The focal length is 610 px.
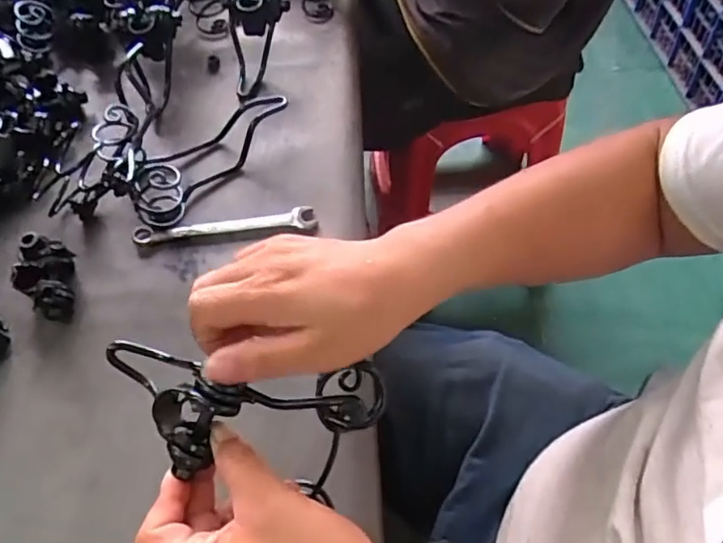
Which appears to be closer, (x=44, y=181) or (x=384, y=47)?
(x=44, y=181)

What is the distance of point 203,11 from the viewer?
2.247ft

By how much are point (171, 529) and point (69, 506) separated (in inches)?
5.92

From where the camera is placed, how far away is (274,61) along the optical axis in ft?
2.174

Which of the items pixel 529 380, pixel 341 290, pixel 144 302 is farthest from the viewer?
pixel 529 380

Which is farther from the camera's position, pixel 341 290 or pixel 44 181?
pixel 44 181

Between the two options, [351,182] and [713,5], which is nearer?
[351,182]

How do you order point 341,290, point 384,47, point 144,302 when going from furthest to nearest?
1. point 384,47
2. point 144,302
3. point 341,290

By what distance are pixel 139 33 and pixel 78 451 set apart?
39.9cm

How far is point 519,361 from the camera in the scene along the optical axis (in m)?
0.583

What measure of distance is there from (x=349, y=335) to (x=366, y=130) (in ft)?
2.131

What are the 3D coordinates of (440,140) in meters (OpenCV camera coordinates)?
(0.140, -0.236, 1.107)

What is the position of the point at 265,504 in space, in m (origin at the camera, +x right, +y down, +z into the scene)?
(-0.049, 0.119, 0.308)

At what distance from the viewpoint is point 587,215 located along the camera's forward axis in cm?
42.2

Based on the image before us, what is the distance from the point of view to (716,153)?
371 mm

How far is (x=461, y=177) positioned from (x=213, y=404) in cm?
131.0

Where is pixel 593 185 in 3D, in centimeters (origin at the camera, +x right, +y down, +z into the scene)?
(15.4, -5.7, 41.5)

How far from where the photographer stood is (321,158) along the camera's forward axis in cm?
58.8

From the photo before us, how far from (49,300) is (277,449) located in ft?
0.753

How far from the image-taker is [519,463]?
53.7cm

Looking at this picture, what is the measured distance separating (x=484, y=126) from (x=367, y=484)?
79.8 centimetres

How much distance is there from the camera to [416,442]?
54.5 cm

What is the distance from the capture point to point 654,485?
36.0cm
